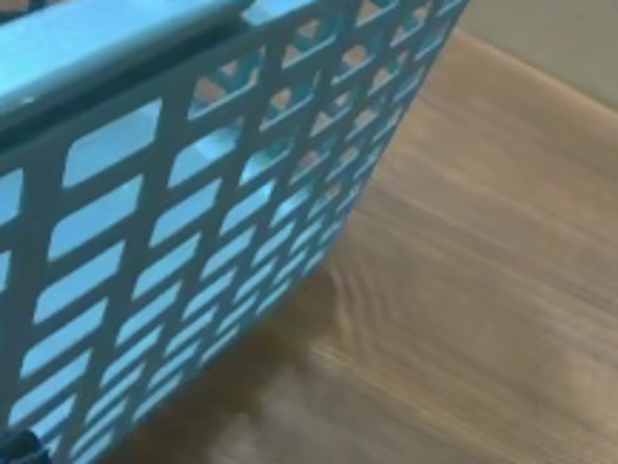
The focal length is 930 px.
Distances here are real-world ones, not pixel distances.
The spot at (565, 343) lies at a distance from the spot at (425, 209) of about 4.8 in.
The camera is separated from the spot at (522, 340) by 20.5 in.
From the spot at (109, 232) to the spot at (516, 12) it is 22.0 in.
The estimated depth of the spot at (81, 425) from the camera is 13.2 in.
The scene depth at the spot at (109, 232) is 9.2 in.
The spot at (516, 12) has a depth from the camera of 28.4 in.
